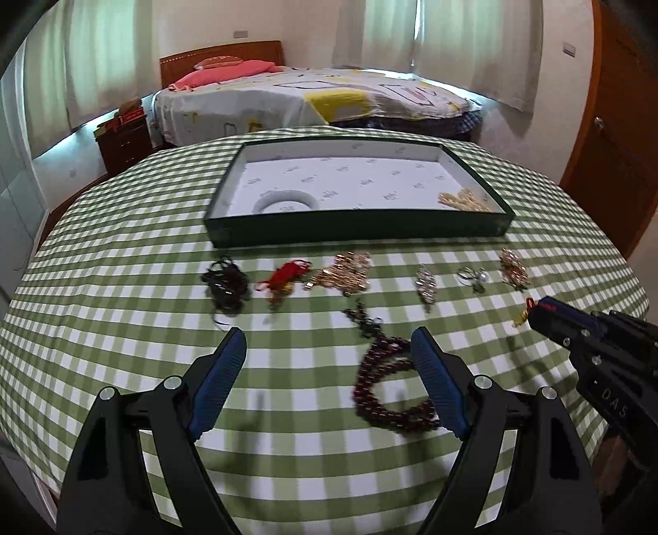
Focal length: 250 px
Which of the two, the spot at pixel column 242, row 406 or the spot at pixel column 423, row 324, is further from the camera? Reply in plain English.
Between the spot at pixel column 423, row 324 and the spot at pixel column 242, row 406, the one that lies farther from the camera is the spot at pixel column 423, row 324.
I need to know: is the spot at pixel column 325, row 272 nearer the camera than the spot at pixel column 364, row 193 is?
Yes.
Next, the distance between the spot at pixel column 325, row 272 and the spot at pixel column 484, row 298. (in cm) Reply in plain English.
Going straight from the spot at pixel column 325, row 272 to the spot at pixel column 484, row 298 covers 14.4 centimetres.
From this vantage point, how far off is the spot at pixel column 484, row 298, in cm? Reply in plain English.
The camera sees the spot at pixel column 484, row 298 at a depth of 19.4 centimetres.
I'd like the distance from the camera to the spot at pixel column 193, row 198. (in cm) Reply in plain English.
The distance between the lens and the spot at pixel column 193, row 198 is 29.9 centimetres.
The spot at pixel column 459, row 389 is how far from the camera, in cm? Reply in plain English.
The depth of the spot at pixel column 459, row 389 is 7.0 centimetres.
